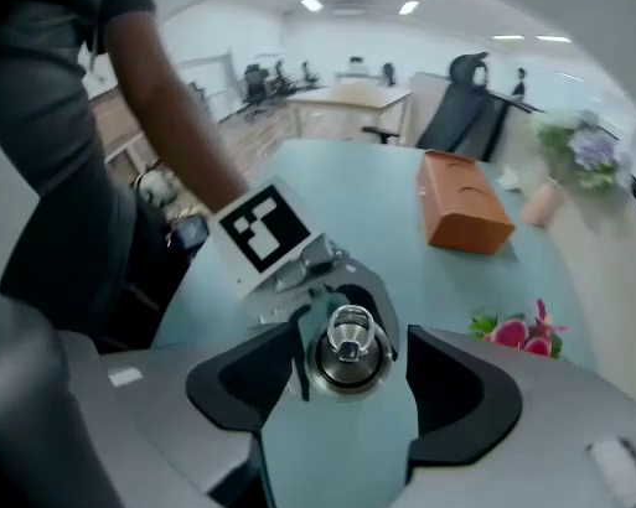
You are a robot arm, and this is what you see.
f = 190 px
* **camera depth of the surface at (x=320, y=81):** 3.55 meters
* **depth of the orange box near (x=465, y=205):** 0.25 meters
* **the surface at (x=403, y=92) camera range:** 1.37 meters
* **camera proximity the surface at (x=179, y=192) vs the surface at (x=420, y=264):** the surface at (x=420, y=264)
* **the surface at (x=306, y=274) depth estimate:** 0.16 meters
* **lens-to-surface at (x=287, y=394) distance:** 0.20 meters
